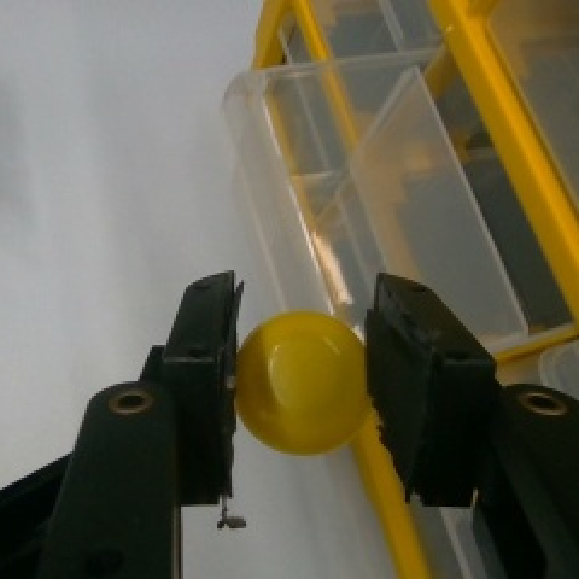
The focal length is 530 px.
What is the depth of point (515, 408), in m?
0.07
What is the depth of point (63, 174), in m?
0.38
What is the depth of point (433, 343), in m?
0.07
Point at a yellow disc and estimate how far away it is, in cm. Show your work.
Position in the image: (300, 367)
Edge pixels: (302, 312), (302, 452)
Size in the image = 452 - 312 = 140 px
Physical size ≈ 2.3 cm
Distance from the camera = focal length * physical size / size in the image = 530 * 2.3 / 140 = 8.7 cm
